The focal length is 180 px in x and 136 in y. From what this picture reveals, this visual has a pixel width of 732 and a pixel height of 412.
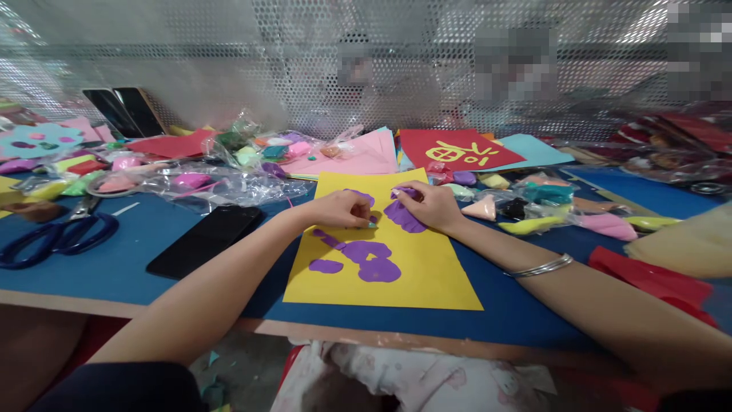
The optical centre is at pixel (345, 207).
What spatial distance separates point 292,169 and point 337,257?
0.295 m

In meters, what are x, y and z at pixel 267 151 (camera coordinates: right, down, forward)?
(-0.190, -0.182, 0.444)

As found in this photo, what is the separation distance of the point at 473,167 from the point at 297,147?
1.352 ft

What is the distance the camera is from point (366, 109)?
57.6 cm

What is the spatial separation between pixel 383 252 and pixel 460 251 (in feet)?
0.344

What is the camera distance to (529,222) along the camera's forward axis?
0.253m

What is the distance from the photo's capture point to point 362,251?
246 mm

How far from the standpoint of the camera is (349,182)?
14.39 inches

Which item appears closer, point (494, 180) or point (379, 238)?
point (379, 238)

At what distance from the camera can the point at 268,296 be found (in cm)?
20.3

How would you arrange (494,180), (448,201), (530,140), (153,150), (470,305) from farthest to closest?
(153,150)
(530,140)
(494,180)
(448,201)
(470,305)

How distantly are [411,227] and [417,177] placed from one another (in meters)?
0.141

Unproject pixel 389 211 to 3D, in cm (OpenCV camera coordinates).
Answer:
(7.6, 0.7, 31.2)

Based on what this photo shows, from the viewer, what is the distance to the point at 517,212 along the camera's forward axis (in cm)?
28.0

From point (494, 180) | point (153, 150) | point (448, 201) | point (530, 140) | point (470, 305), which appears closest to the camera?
point (470, 305)

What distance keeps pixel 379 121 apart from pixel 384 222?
0.497 meters

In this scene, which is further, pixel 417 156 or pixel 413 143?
pixel 413 143

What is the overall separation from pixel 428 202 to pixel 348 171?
210mm

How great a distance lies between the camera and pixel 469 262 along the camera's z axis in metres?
0.233

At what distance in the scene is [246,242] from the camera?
18.6cm

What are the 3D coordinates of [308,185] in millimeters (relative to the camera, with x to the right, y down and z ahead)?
(-72, -58, 356)

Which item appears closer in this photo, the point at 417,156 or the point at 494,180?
the point at 494,180

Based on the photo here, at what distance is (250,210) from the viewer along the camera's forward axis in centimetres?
30.8
